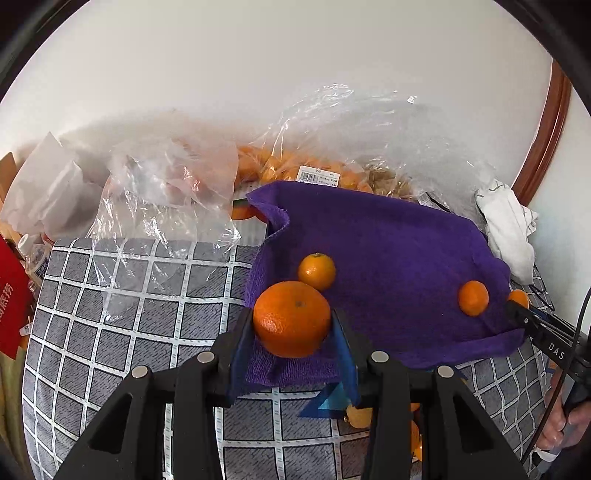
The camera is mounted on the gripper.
Input: A crop window starts centred on the image; to move it farther from the purple towel located at (403, 257), should it slide right or left?
Output: left
Input: If the camera pans right, will the grid-pattern cloth located at (181, 319) drift toward the middle of the frame?
Output: no
